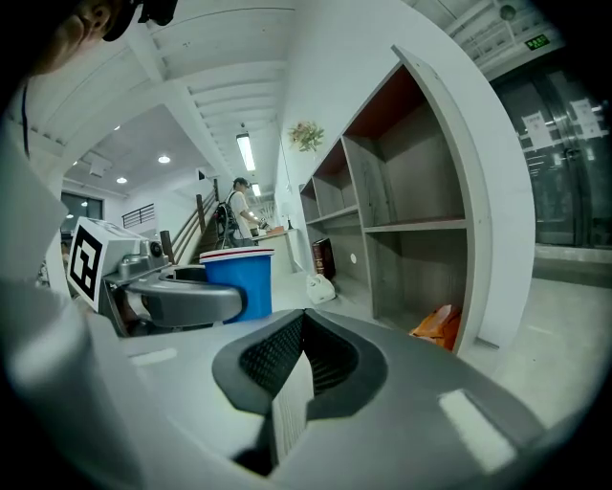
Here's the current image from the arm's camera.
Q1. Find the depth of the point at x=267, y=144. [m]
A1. That's 2.441 m.

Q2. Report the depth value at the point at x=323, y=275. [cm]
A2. Approximately 74.6 cm.

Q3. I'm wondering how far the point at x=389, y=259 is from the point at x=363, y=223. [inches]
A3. About 5.6 in.

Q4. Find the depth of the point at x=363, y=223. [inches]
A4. I'd estimate 14.6 in.

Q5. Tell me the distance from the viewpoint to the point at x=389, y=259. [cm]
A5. 39.7 cm, roughly.

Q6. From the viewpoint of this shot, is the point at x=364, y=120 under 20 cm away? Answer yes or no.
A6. No

